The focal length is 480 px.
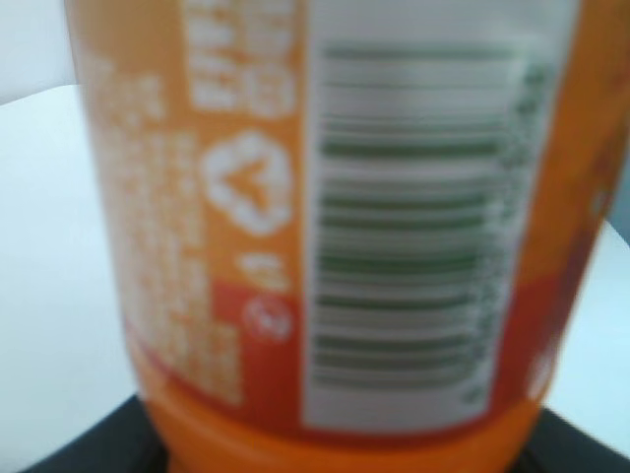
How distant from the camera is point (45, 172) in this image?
377 mm

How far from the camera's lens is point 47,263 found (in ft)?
0.89

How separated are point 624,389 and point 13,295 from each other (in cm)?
29.0

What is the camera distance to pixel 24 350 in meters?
0.21

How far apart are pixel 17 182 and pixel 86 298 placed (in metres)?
0.17

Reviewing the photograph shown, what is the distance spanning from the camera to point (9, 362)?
0.671ft

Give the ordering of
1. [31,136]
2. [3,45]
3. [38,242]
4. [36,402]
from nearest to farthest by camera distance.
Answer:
[36,402] < [38,242] < [31,136] < [3,45]

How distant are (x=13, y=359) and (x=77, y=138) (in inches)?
11.52

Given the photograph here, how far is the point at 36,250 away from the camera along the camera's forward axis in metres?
0.28

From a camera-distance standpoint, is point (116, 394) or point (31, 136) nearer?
point (116, 394)

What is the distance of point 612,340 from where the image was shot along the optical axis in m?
0.24

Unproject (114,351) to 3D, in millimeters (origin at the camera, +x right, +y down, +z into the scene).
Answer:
(-88, 57, 215)

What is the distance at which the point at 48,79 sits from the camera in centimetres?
61.3

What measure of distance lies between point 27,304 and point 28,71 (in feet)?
1.52

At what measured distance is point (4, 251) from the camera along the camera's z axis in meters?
0.28

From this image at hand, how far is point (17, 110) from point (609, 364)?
0.56 meters

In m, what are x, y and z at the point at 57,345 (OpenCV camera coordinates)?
(-0.113, 0.055, 0.215)

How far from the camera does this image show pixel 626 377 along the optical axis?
0.723ft

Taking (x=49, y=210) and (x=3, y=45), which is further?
(x=3, y=45)

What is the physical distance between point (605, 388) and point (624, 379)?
1.3 centimetres

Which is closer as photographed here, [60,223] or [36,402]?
[36,402]

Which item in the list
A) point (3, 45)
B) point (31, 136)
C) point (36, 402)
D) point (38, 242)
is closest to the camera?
point (36, 402)

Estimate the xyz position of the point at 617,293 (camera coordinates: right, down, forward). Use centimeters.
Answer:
(17.1, 4.1, 27.7)
